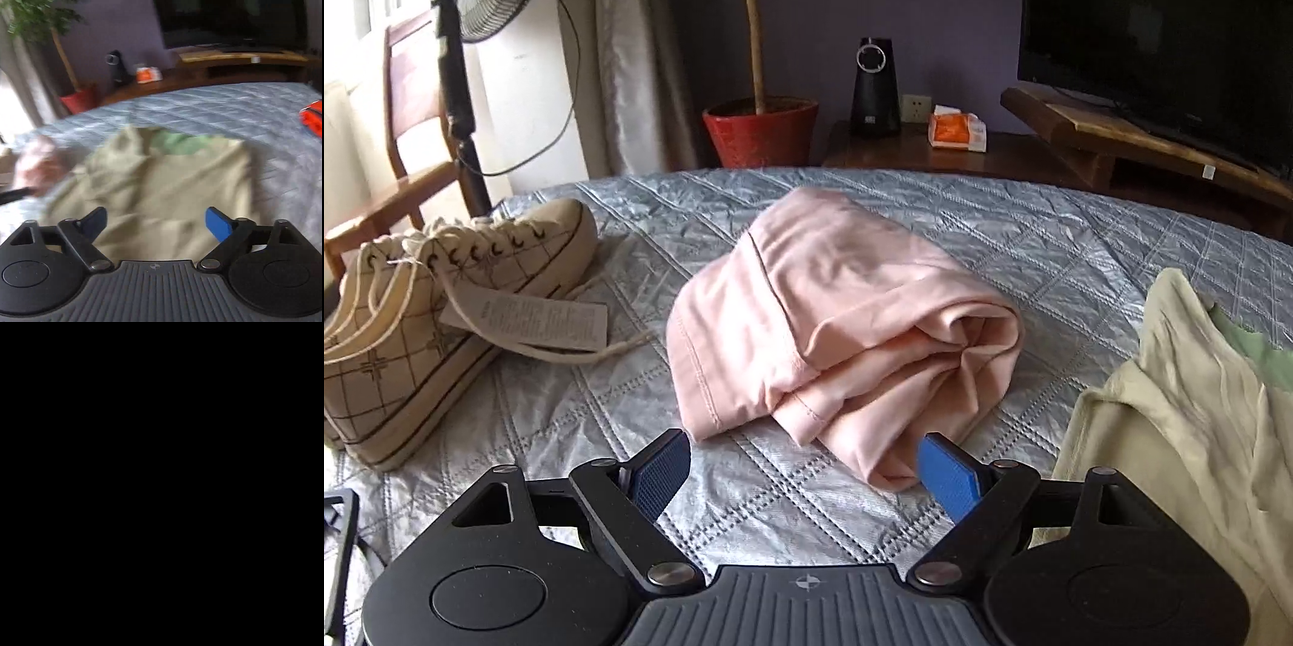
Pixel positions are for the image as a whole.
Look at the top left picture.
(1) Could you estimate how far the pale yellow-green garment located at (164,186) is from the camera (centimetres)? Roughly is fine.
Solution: 27 centimetres
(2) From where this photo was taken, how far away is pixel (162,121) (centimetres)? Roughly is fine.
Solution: 40 centimetres
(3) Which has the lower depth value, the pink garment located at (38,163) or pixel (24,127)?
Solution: the pink garment located at (38,163)
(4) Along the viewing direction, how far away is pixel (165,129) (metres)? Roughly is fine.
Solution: 0.37 metres
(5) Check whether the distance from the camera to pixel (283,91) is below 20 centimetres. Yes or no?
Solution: no
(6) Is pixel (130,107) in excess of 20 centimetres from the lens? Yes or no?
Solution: yes
